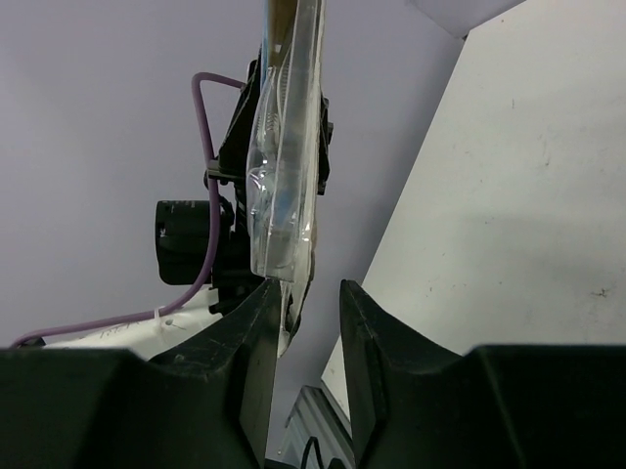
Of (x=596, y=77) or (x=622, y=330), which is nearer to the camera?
(x=622, y=330)

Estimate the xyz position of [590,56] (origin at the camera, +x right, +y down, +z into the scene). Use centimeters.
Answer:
(31.9, -20.2, 43.5)

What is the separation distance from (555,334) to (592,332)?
3.2cm

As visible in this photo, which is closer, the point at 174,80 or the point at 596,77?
the point at 596,77

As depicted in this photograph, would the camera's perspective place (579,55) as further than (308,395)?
No

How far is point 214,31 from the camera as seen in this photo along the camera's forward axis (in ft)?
2.029

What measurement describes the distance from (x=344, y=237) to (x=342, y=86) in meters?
0.276

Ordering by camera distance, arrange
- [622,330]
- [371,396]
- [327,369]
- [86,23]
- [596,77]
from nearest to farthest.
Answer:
[371,396] < [622,330] < [596,77] < [86,23] < [327,369]

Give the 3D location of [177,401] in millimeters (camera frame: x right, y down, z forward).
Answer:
(-17, 21, 47)

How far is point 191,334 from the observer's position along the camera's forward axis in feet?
1.084

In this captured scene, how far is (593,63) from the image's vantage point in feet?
1.402

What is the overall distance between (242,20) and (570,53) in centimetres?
47.8

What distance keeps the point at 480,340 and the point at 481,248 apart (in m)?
0.115

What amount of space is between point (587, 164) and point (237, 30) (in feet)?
1.763

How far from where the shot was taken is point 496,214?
47.3 centimetres

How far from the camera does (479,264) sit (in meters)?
0.465

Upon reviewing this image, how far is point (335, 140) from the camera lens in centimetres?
70.2

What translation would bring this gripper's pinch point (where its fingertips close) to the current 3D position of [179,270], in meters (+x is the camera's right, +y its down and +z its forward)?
(-0.108, 0.013, 0.177)

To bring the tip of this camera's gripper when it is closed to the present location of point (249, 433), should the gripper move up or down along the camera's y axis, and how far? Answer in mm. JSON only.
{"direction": "down", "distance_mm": 26}

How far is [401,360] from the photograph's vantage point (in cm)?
7.0

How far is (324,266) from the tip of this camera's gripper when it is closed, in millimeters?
580

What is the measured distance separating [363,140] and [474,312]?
15.40 inches

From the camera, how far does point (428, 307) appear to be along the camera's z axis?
1.704ft

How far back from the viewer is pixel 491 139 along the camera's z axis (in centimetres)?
53.6

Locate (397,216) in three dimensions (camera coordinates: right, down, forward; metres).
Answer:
(0.154, -0.030, 0.685)

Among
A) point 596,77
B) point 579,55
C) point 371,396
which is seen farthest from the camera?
point 579,55

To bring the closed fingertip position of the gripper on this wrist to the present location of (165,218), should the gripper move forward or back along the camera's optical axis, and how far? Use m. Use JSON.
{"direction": "forward", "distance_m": 0.161}
